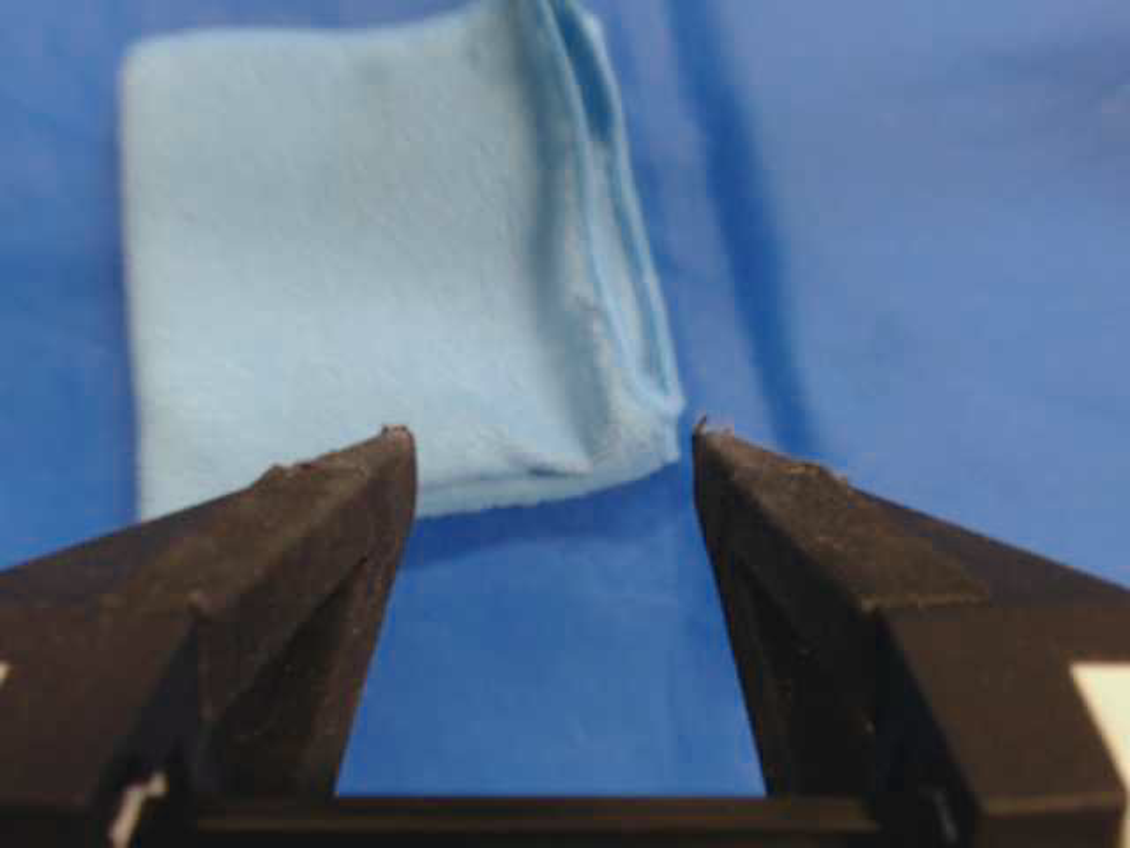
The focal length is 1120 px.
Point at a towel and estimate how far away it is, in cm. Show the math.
Position in the image: (385, 225)
Opposite edges: (128, 292), (646, 237)
Apparent size = sqrt((646 - 128)**2 + (292 - 237)**2) = 521 px
Physical size ~ 14.3 cm
Distance = focal length * physical size / apparent size = 1120 * 14.3 / 521 = 30.7 cm
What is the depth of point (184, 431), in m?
0.291
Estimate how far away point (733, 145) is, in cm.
31.6
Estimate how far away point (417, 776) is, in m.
0.278
